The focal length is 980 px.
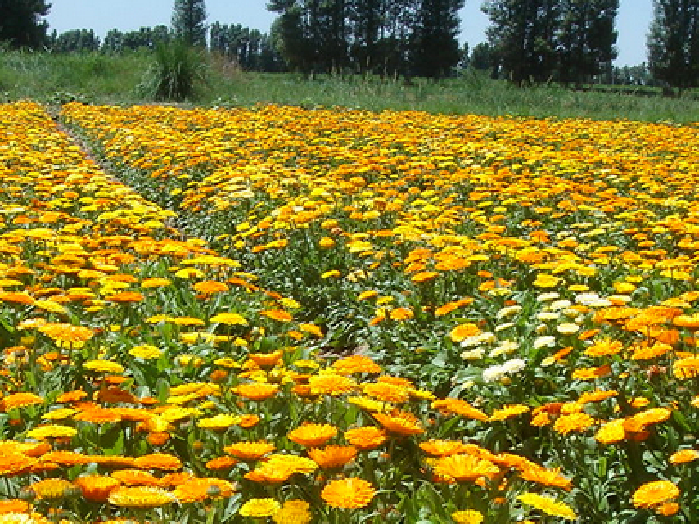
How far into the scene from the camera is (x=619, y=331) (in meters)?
3.61

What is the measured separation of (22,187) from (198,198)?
5.93ft

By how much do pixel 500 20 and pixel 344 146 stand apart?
53453 millimetres

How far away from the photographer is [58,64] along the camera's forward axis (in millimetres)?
28196

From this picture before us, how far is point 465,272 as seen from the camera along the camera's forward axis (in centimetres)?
496

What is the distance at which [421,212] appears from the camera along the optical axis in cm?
632

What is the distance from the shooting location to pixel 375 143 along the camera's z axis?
1083 cm

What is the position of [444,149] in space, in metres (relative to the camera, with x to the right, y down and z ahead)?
(0.95, -1.12, 9.81)

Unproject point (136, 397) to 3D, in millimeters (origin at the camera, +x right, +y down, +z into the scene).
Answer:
(-704, 446, 3223)

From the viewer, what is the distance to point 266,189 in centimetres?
736

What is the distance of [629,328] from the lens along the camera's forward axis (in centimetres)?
333

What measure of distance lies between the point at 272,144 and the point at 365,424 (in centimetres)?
790

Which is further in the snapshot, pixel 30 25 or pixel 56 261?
pixel 30 25

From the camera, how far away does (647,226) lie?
19.6ft

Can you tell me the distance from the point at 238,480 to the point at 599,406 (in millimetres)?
1221

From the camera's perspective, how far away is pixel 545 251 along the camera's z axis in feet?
16.0

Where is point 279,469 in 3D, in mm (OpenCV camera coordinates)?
(-168, 495, 2338)

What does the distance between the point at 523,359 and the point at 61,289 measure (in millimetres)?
2168

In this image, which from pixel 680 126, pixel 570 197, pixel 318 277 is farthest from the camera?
pixel 680 126

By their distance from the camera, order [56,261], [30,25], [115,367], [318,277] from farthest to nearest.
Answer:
[30,25] → [318,277] → [56,261] → [115,367]

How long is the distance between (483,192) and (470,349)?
9.65 ft

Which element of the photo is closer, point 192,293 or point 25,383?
point 25,383

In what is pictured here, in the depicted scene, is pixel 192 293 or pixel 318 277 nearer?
pixel 192 293
